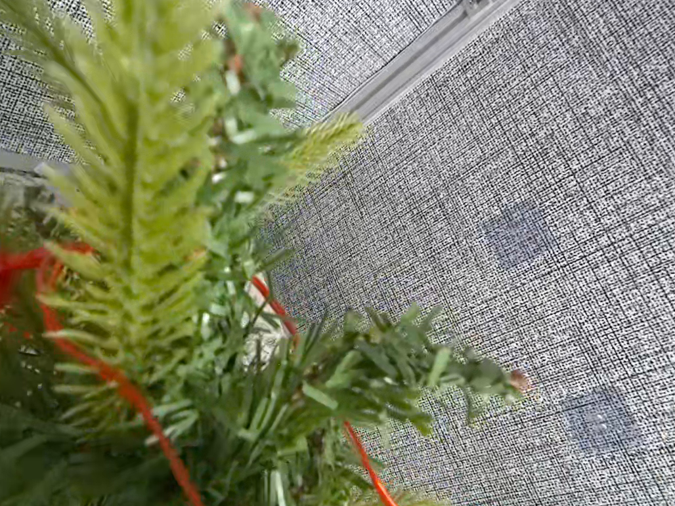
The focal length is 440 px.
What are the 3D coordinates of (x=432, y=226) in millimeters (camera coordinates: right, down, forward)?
(130, -33, 672)

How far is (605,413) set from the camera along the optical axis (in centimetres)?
57.5

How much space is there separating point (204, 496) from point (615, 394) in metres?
0.601

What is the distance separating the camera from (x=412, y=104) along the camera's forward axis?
69.0cm

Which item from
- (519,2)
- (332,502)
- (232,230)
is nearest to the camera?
(232,230)

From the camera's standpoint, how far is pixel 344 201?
732mm

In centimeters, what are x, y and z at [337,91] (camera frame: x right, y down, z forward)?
(-0.6, -21.7, 66.9)

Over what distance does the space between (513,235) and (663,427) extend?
0.260 meters

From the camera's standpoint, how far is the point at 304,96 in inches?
25.39

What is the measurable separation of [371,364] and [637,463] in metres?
0.605

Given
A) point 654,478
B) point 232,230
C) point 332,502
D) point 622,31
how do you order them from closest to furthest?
point 232,230 < point 332,502 < point 654,478 < point 622,31

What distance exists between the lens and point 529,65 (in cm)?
62.6

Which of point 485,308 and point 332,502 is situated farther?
point 485,308

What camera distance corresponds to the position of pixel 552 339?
602mm

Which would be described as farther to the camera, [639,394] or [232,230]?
[639,394]

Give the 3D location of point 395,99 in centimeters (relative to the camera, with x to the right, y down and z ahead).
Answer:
(7.9, -20.9, 69.4)

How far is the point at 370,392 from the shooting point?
0.100 m

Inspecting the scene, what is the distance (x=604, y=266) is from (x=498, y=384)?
1.795 feet

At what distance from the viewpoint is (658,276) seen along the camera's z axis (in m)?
0.561

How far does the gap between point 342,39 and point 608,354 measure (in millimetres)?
481

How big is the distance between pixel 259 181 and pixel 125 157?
2.7cm

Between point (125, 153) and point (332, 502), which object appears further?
point (332, 502)

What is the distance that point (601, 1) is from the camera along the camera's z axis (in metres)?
0.597
